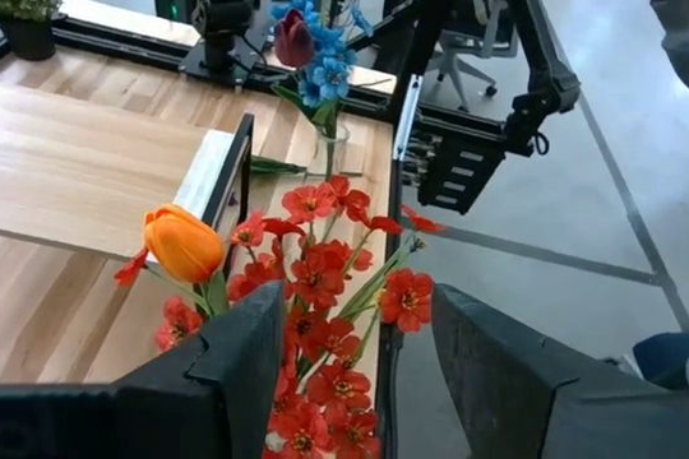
> To keep the orange tulip at pixel x=185, y=244 from colliding with the dark maroon tulip at pixel x=292, y=36, which sideways direction in the image should it not be moved, right or left?
Right.
> Turn the image a quarter turn anticlockwise: which of the dark maroon tulip at pixel x=292, y=36 or the orange tulip at pixel x=185, y=244 is then nearer the right-hand edge?
The orange tulip.
> To carry something from the orange tulip at pixel x=185, y=244 over to the dark maroon tulip at pixel x=292, y=36, which direction in the camera image does the arm travel, right or left?
Right.
> Suppose a lens blur is added that grows stronger with distance from the camera. Which of the dark maroon tulip at pixel x=292, y=36 or the orange tulip at pixel x=185, y=244 would be less blurred?
The orange tulip.
> If this scene were split into depth-ordered layers for compositing, would the layer for the dark maroon tulip at pixel x=292, y=36 sit above the layer for the orange tulip at pixel x=185, y=244?
No.
